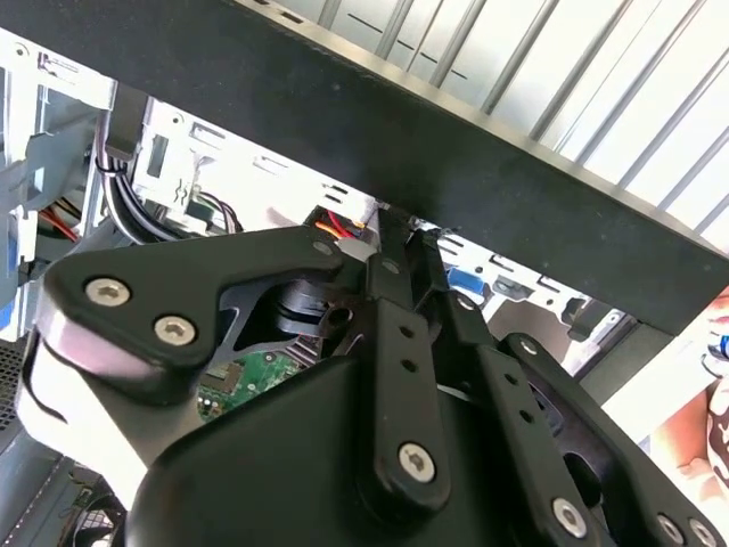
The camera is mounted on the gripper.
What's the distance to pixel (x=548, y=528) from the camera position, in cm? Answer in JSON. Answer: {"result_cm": 6.1}
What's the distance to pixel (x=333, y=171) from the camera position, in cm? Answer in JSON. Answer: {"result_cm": 14.9}
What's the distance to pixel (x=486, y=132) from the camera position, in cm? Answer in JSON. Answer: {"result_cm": 14.3}
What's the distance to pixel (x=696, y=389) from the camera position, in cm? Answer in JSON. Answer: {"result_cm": 43.7}
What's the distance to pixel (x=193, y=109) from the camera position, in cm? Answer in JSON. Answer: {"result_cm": 13.9}
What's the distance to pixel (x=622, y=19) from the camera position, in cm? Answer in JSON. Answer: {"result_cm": 27.6}
